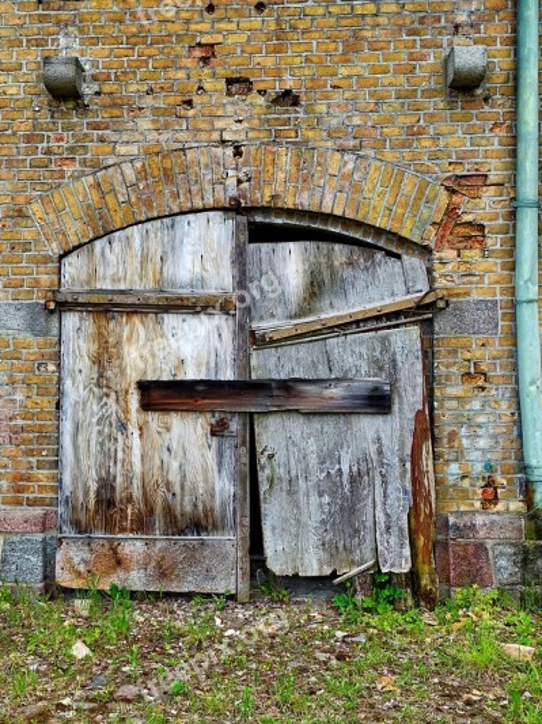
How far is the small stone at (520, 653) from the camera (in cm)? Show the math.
Endpoints: (499, 646), (535, 652)
Actual size ≈ 20.3 cm
Apparent size = √((535 - 499)² + (652 - 646)²) = 36 px
Focal length ≈ 650 px
Distance = focal length × actual size / apparent size = 650 × 20.3 / 36 = 366.5 cm
